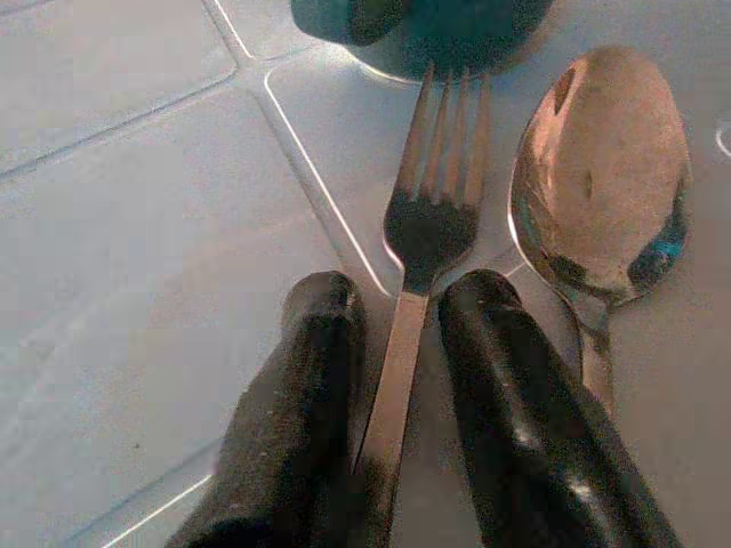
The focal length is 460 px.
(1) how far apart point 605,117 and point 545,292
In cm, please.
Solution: 4 cm.
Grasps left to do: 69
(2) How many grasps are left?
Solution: 69 grasps
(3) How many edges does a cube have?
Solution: 12 edges
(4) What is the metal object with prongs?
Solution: A fork.
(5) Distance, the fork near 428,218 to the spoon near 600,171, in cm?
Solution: 4 cm.
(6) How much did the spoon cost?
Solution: Can't tell from the photo.
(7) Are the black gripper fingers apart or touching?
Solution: The black gripper fingers are apart.
